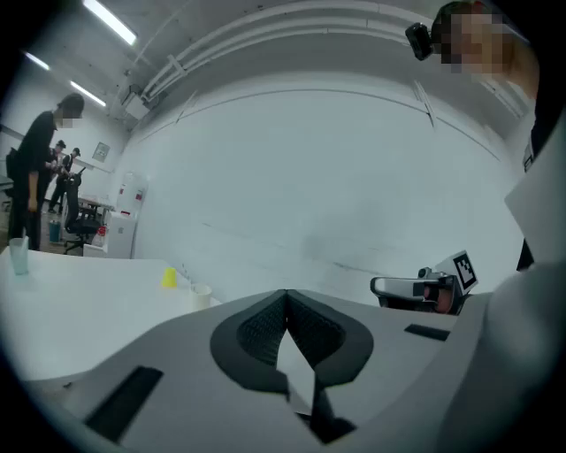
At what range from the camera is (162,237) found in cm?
81.9

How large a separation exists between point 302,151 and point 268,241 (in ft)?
1.576

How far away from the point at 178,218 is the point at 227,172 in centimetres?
48.8

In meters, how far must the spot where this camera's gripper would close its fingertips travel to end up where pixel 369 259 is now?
0.503

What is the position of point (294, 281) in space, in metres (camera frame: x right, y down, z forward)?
(0.045, 0.236, 0.539)

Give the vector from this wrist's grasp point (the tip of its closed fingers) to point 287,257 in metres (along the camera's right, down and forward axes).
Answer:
(0.011, 0.080, 0.455)

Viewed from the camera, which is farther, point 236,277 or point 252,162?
point 252,162

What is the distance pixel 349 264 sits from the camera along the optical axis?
1.616 feet

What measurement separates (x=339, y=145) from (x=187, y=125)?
59.87 inches

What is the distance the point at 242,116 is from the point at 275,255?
3.312ft

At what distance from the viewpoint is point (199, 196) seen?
2.505 ft

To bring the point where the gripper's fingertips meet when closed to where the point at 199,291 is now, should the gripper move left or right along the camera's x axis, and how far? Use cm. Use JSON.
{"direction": "left", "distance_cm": 31.7}

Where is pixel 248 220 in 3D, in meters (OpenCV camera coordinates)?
(-0.169, -0.026, 0.642)

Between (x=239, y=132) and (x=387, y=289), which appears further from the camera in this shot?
(x=239, y=132)

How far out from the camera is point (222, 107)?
91.3cm

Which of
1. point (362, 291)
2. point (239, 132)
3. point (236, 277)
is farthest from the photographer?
point (239, 132)

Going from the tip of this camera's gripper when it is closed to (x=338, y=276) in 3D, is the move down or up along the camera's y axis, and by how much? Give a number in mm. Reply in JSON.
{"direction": "down", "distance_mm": 150}

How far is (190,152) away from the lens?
893mm

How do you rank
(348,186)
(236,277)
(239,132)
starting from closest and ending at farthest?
(348,186) → (236,277) → (239,132)

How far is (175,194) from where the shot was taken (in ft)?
2.783

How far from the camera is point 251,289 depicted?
0.579m

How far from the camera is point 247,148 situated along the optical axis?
0.728 metres

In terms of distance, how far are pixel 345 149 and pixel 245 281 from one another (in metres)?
0.808

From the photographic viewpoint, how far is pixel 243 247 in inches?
24.66

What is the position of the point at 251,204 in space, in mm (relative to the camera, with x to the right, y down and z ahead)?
(-160, -107, 654)

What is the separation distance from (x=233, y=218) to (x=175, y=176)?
774mm
